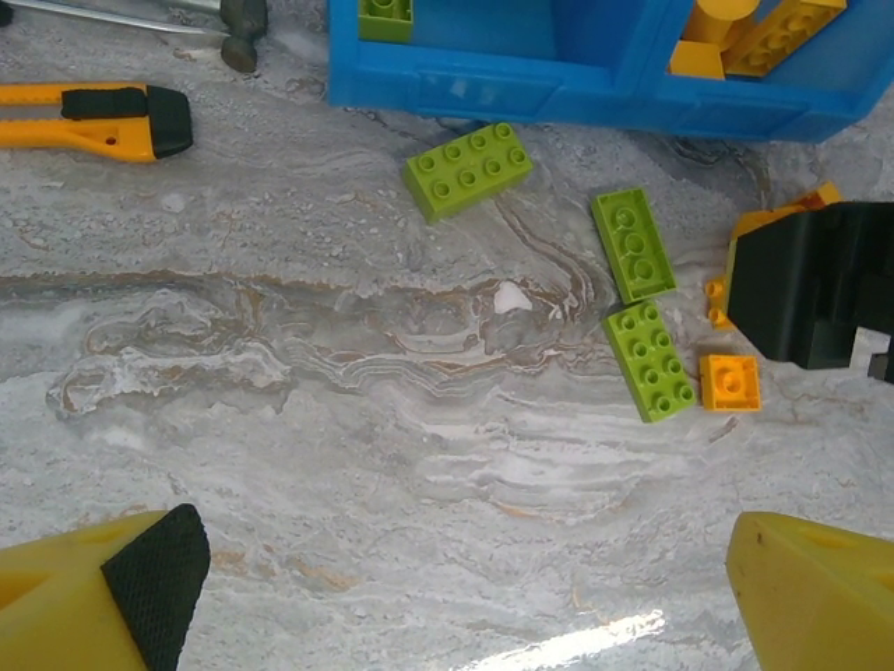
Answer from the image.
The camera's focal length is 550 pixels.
A mislabeled point sits on the green eight-stud brick at [468, 169] although it was supposed to mark the green upturned brick at [633, 245]. Is the mistake an offset to the left or right?
Options: left | right

left

Would the centre of the photo get closer to the green studs-up brick at [650, 361] if the green studs-up brick at [650, 361] were nudged slightly leftward?
Options: no | yes

yes

